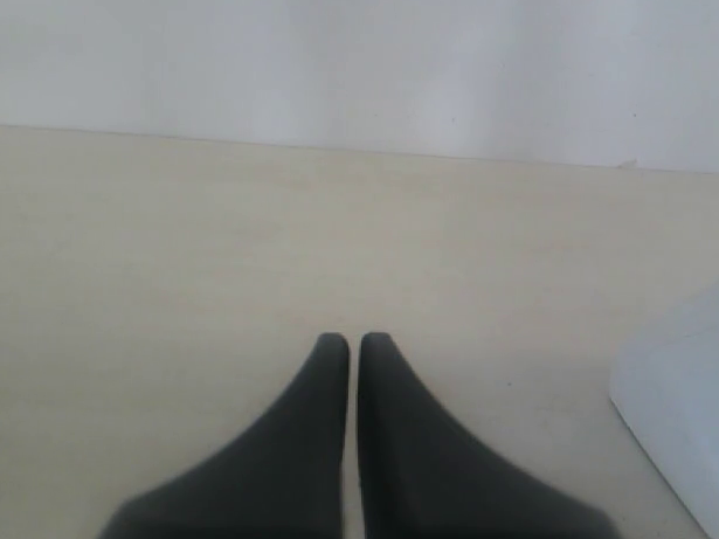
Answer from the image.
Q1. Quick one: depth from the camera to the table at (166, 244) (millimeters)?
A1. 488 mm

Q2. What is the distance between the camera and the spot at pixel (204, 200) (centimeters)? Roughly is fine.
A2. 56 cm

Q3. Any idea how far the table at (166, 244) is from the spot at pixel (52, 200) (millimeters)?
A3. 136 mm

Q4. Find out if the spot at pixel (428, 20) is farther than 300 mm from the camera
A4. yes

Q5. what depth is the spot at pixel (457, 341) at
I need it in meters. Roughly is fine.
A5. 0.42 m

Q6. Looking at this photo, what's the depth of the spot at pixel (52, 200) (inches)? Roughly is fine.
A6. 21 in

